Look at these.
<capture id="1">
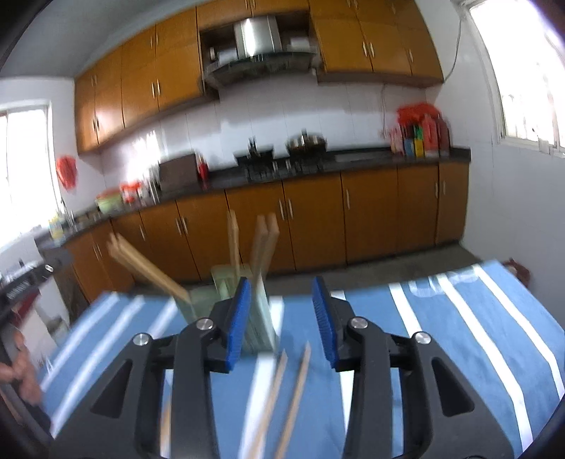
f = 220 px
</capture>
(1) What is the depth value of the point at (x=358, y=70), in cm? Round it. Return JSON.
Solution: {"result_cm": 122}
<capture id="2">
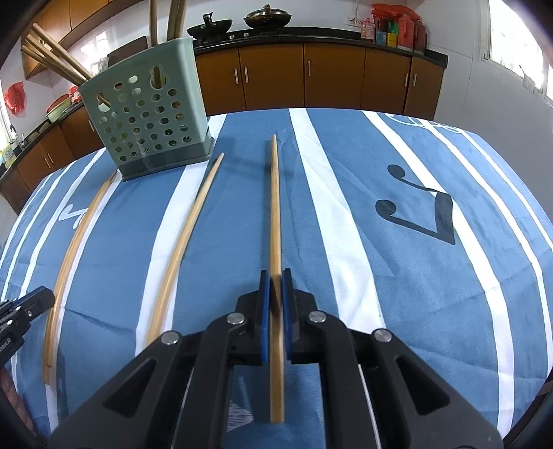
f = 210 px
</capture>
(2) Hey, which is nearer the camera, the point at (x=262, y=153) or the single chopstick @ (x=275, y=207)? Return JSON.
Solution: {"result": "single chopstick @ (x=275, y=207)"}
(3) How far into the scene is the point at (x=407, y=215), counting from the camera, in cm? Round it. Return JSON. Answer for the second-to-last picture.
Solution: {"result_cm": 140}
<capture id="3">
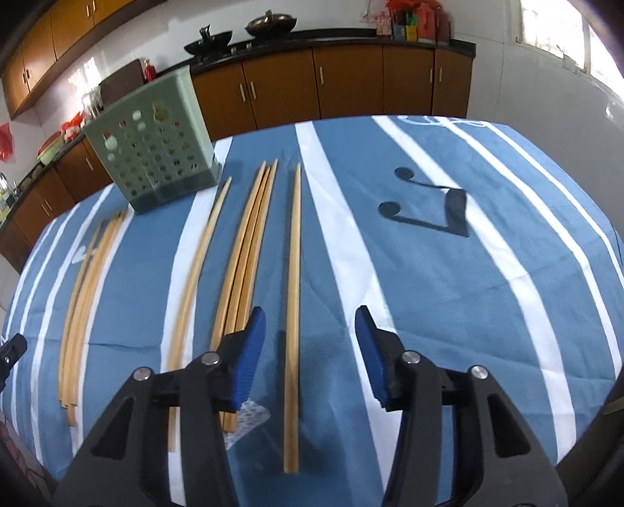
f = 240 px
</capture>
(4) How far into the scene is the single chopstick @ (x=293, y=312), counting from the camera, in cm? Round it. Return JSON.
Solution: {"result_cm": 15}
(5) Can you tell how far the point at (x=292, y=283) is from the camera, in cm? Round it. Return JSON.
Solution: {"result_cm": 16}
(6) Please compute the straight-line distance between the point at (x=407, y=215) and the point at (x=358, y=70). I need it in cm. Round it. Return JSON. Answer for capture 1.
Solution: {"result_cm": 116}
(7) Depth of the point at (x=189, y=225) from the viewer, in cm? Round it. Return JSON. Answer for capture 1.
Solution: {"result_cm": 147}
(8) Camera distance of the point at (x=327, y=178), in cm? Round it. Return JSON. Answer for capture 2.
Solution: {"result_cm": 19}
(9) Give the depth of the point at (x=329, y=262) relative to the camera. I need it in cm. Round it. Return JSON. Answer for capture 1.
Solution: {"result_cm": 157}
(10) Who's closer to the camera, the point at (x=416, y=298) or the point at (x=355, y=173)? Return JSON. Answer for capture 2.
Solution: {"result": "point at (x=416, y=298)"}
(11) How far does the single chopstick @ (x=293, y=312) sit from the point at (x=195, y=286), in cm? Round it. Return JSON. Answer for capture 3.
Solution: {"result_cm": 8}
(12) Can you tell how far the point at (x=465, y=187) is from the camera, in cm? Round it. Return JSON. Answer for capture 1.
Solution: {"result_cm": 129}
